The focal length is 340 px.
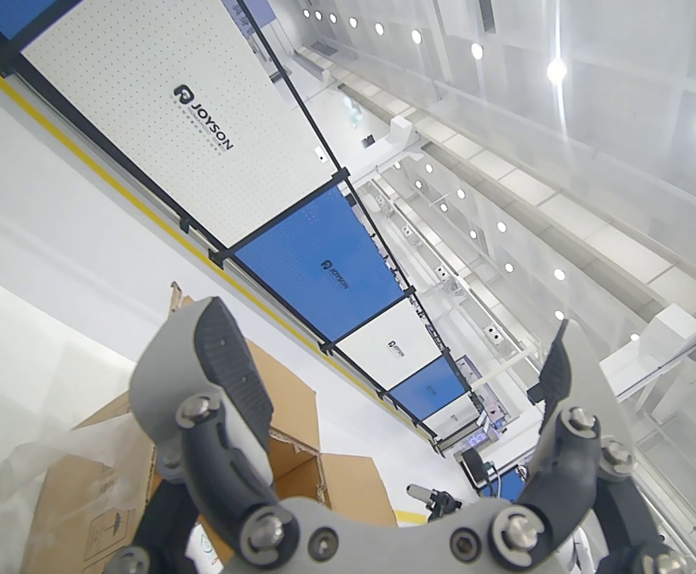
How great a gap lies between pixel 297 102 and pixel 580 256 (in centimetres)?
649.8

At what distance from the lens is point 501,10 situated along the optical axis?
564.1 cm

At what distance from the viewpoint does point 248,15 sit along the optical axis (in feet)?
6.284

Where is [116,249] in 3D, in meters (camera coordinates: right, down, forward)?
(-1.113, -0.180, 1.756)

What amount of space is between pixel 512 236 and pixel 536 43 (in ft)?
12.382

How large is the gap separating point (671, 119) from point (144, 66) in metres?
6.343

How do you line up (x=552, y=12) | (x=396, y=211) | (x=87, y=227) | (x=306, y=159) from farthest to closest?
(x=396, y=211), (x=552, y=12), (x=306, y=159), (x=87, y=227)

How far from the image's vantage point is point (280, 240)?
9.071 feet

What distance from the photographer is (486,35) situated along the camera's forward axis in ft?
20.508

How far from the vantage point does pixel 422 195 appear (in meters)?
9.033

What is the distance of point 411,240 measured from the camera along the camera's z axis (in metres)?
8.109

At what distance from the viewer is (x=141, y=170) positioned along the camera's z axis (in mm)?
2198

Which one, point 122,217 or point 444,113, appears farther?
point 444,113

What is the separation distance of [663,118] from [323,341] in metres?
5.830

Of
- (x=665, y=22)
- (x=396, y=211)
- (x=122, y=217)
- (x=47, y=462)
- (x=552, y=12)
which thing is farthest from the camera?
(x=396, y=211)

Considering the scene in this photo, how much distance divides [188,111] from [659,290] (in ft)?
22.905

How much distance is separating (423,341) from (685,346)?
170.26 inches

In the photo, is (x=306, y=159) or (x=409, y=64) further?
(x=409, y=64)

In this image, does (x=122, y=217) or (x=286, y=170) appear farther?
(x=286, y=170)

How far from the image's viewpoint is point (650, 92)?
4297 millimetres

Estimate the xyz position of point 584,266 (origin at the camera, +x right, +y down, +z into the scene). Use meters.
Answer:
(4.720, -0.425, 6.194)

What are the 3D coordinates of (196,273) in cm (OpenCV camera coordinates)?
(-96.6, -8.2, 229.7)

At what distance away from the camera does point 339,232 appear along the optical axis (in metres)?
2.885
